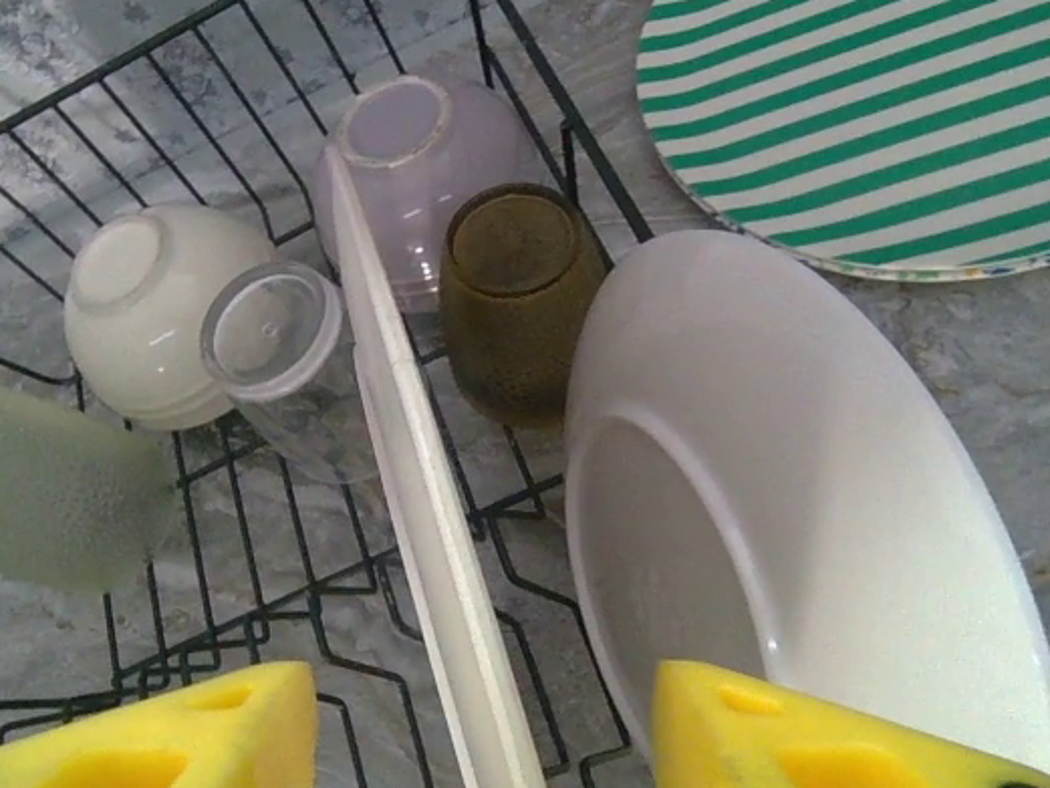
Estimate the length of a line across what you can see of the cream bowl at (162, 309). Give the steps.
Physical span: about 10.3 cm
Edge pixels: (126, 417), (191, 205)
Apparent span = sqrt((191 - 126)^2 + (417 - 205)^2) = 222 px
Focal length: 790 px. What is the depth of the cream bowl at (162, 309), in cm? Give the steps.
Distance from the camera = focal length * physical span / apparent span = 790 * 10.3 / 222 = 36.7 cm
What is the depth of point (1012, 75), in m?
0.341
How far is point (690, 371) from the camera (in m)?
0.185
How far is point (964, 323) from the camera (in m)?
0.320
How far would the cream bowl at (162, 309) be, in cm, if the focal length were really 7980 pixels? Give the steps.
Distance from the camera = focal length * physical span / apparent span = 7980 * 10.3 / 222 = 370.2 cm
